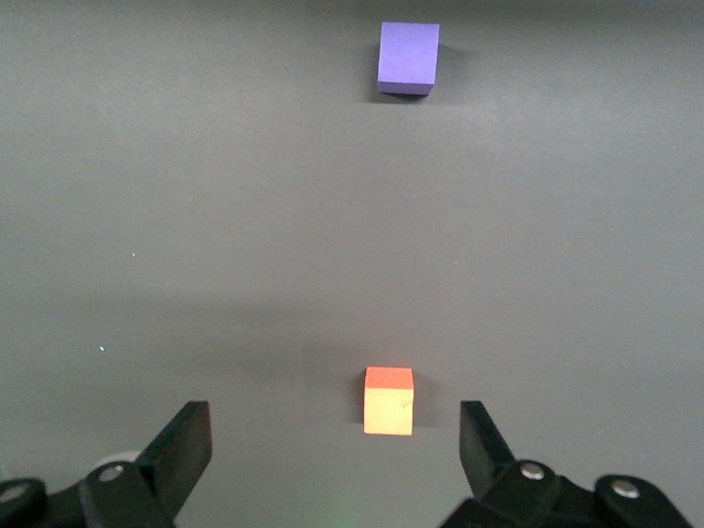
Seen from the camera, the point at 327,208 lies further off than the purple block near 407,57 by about 9 cm.
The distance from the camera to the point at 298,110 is 52 cm.
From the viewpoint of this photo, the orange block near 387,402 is 52 cm away.
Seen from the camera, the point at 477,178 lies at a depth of 52 cm.
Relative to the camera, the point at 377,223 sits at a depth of 54 cm.
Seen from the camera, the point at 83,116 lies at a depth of 54 cm.
